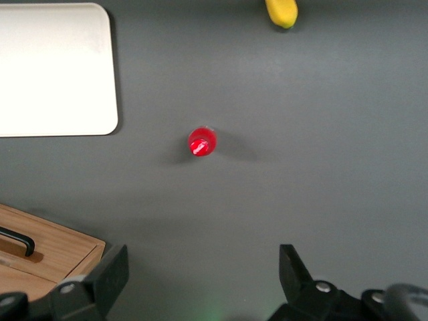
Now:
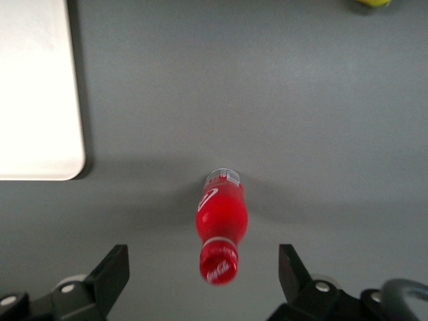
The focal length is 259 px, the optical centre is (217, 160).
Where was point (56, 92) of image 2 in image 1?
[101, 79]
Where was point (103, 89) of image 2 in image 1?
[130, 76]
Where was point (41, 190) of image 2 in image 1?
[89, 141]
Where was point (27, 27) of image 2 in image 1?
[85, 40]
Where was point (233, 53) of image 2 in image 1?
[208, 55]
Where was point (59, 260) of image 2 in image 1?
[98, 189]
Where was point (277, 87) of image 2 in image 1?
[234, 75]
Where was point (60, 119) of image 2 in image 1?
[103, 95]
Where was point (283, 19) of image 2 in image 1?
[236, 35]
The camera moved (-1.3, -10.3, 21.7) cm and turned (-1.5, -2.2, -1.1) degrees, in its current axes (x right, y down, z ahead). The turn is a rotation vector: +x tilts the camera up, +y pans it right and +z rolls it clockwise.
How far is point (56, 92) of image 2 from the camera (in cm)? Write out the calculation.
Match in image 1: (101, 79)
Lens distortion: small
Without the rotation = (101, 79) rotated by (1.5, 2.2, 1.1) degrees = (113, 71)
Shift in x = 113 - 56 = 57 px
Pixels from centre = 113 - 217 = -104 px
Depth = (focal length × move right - pixels from centre × move ahead) / shift = (259 × (-1.3) - (-104) × 21.7) / 57 = (-336.7 - (-2256.8)) / 57 = 1920.1 / 57 = 33.7 cm
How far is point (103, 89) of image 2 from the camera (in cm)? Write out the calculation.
Match in image 1: (130, 76)
Lens distortion: small
Without the rotation = (130, 76) rotated by (1.5, 2.2, 1.1) degrees = (142, 68)
Shift in x = 142 - 103 = 39 px
Pixels from centre = 142 - 217 = -75 px
Depth = (focal length × move right - pixels from centre × move ahead) / shift = (259 × (-1.3) - (-75) × 21.7) / 39 = (-336.7 - (-1627.5)) / 39 = 1290.8 / 39 = 33.1 cm
